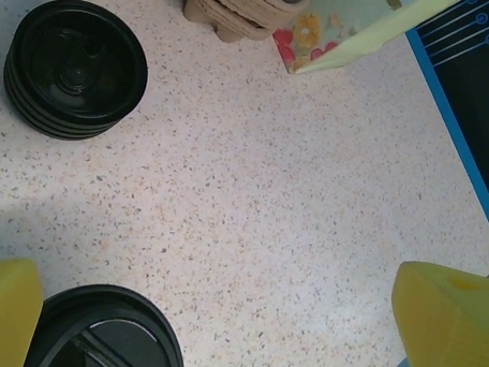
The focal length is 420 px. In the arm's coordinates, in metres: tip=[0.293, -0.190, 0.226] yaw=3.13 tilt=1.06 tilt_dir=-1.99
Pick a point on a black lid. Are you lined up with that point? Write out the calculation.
Black lid: at (101, 335)
Spot straight below the gripper: (60, 303)
Gap right in the picture ≈ 0.018 m
Gap up in the picture ≈ -0.013 m
Picture right, in the arm's axes = (cos(yaw), sin(yaw)) = (cos(3.13), sin(3.13)) = (-1.000, 0.012)
Picture up, in the arm's axes = (-sin(yaw), cos(yaw)) = (-0.012, -1.000)
Move = gap right × picture right + gap up × picture up = 0.018 × (-1.000, 0.012) + (-0.013) × (-0.012, -1.000) = (-0.018, 0.013) m
New position = tip + move = (0.293, -0.190) + (-0.018, 0.013) = (0.275, -0.177) m
Length of the move = √((-0.018)² + 0.013²) = 0.022 m
Lined up (within 0.02 m)? 0.022 ≥ 0.02, so no
